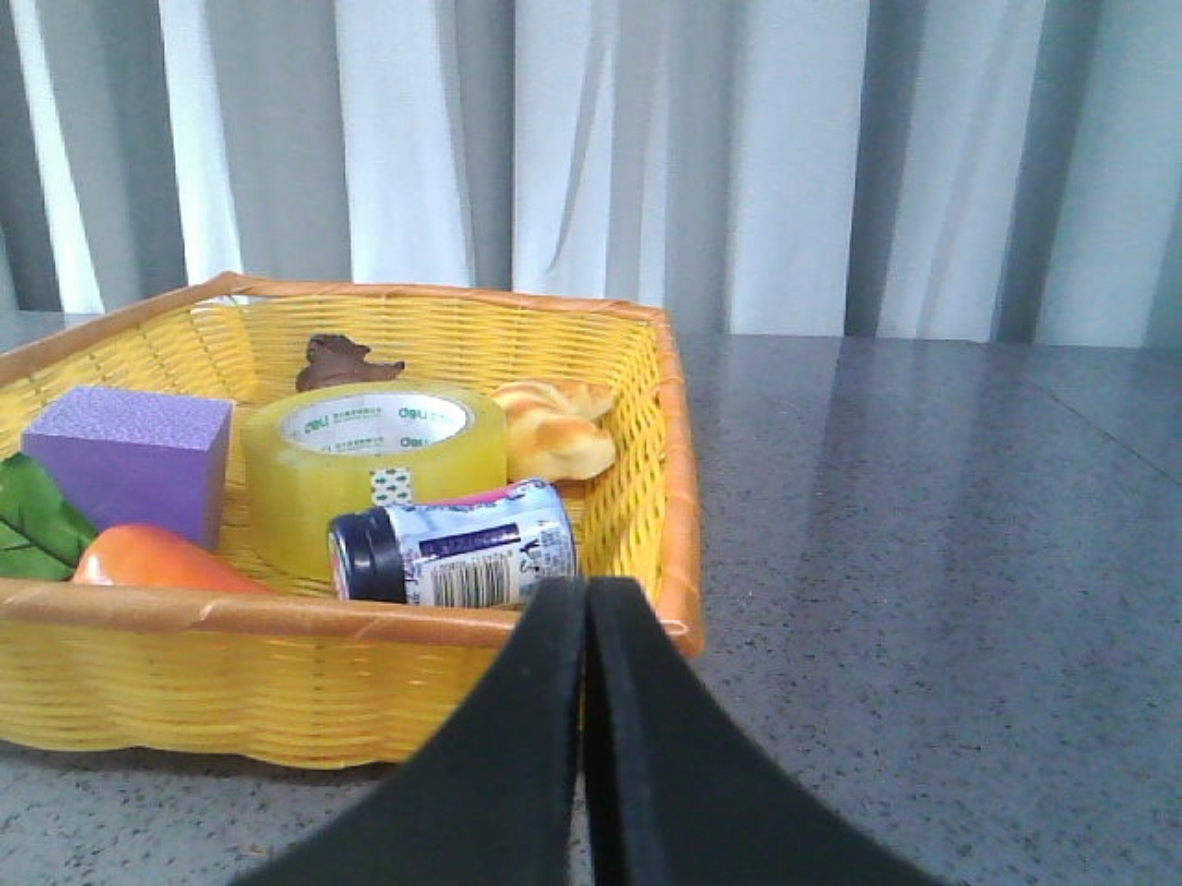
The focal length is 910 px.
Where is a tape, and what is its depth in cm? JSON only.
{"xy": [309, 469], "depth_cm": 34.7}
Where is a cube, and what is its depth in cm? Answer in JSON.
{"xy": [133, 456], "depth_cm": 32.6}
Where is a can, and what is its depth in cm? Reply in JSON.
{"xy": [473, 552], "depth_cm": 30.8}
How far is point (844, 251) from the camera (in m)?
0.739
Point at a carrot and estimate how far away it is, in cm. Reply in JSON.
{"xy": [141, 554], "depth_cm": 29.1}
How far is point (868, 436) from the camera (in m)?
0.557
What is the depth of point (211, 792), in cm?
26.9
